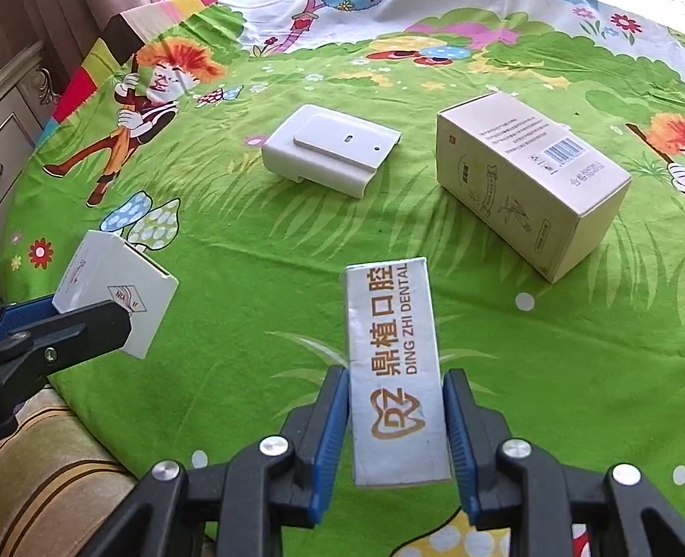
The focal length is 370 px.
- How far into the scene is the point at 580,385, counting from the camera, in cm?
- 14cm
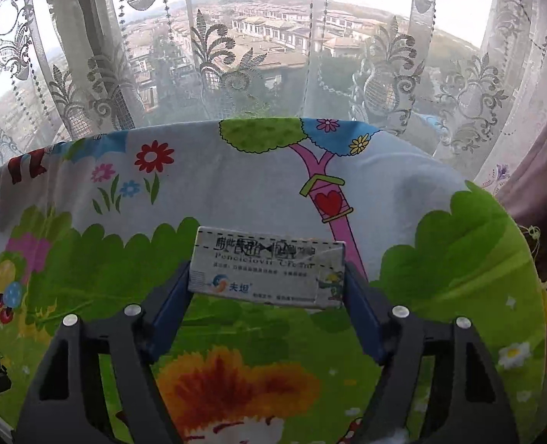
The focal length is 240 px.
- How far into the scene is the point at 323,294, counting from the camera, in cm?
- 10cm
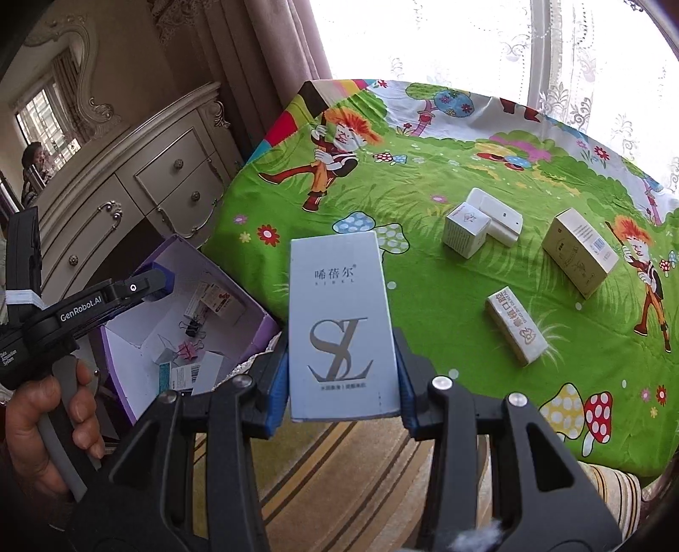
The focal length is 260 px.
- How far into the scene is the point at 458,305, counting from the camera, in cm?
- 24cm
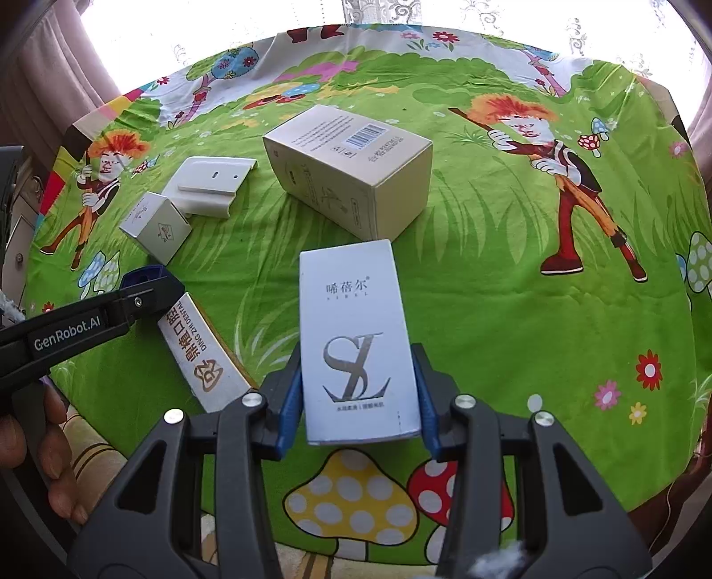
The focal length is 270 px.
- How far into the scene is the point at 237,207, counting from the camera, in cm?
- 20cm
